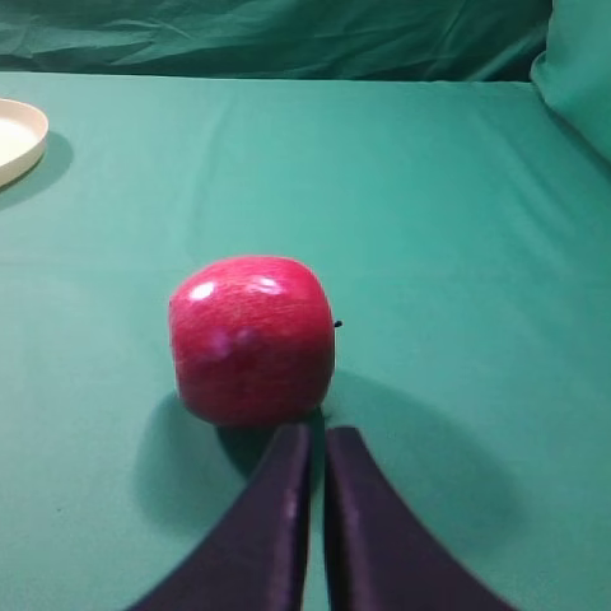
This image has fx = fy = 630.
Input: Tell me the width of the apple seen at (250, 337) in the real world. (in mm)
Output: About 67 mm.
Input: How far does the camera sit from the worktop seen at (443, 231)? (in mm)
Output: About 430 mm.
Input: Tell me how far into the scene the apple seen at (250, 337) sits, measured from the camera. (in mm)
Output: About 242 mm.
